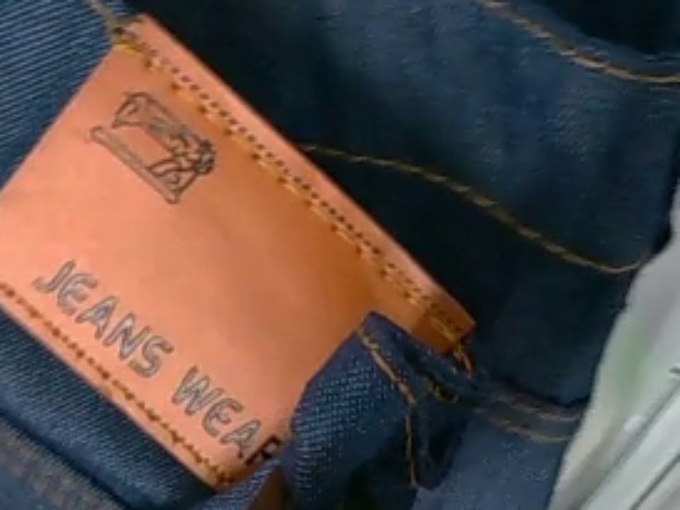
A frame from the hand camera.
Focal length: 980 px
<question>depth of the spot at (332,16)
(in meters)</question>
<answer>about 0.169 m</answer>
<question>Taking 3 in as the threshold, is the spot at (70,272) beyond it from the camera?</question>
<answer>yes</answer>
